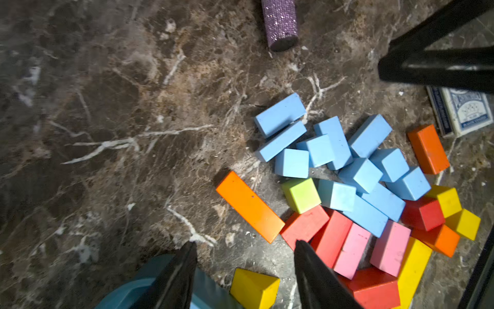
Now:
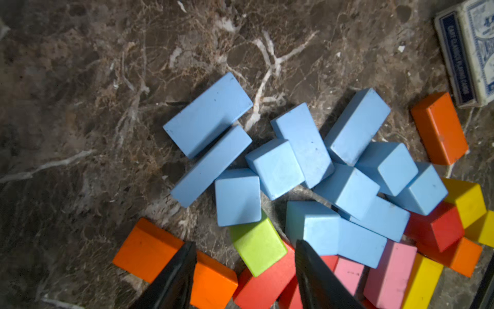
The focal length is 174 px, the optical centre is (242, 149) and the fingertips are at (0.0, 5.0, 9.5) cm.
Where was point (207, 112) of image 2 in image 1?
[280, 112]
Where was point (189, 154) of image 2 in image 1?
[267, 134]
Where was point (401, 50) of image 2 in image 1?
[401, 94]
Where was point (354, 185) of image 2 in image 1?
[365, 169]
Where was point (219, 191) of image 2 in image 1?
[286, 155]
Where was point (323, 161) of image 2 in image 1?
[346, 153]
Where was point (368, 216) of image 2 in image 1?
[374, 197]
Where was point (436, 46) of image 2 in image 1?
[425, 95]
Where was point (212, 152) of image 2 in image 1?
[283, 133]
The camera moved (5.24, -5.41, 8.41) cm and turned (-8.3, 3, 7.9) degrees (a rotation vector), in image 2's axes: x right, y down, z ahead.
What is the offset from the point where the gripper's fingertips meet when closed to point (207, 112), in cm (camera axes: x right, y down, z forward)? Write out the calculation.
In image 1: (280, 112)
Lens distortion: small
With the camera's turn undone = (280, 112) rotated by (8.3, -3, -7.9) degrees = (265, 81)
Shift in x = 265 - 207 = 58 px
Pixels from centre = 265 - 242 = 23 px
Depth = (focal length × move right - pixels from centre × move ahead) / shift = (174 × 5.24 - 23 × 8.41) / 58 = (911.76 - 193.43) / 58 = 718.33 / 58 = 12.4 cm
Right of the camera = (x - centre x) × depth / focal length = (207 - 242) × 12.4 / 174 = -2.5 cm
Down from the camera = (y - centre y) × depth / focal length = (112 - 149) × 12.4 / 174 = -2.6 cm
From the fingertips = (right, down, depth) - fingertips = (-2.5, -2.6, 12.4) - (0.0, 5.0, 9.5) = (-2.5, -7.6, 2.9) cm
Is that point where the fingertips would close? no
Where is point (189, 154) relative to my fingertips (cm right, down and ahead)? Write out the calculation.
In image 1: (267, 134)
Lens distortion: small
With the camera's turn undone = (267, 134) rotated by (8.3, -3, -7.9) degrees = (254, 106)
Shift in x = 254 - 189 = 65 px
Pixels from centre = 254 - 242 = 12 px
Depth = (focal length × move right - pixels from centre × move ahead) / shift = (174 × 5.24 - 12 × 8.41) / 65 = (911.76 - 100.92) / 65 = 810.84 / 65 = 12.5 cm
Right of the camera = (x - centre x) × depth / focal length = (189 - 242) × 12.5 / 174 = -3.8 cm
Down from the camera = (y - centre y) × depth / focal length = (154 - 149) × 12.5 / 174 = 0.4 cm
From the fingertips = (right, down, depth) - fingertips = (-3.8, 0.4, 12.5) - (0.0, 5.0, 9.5) = (-3.8, -4.6, 3.0) cm
Is that point where the fingertips would close? no
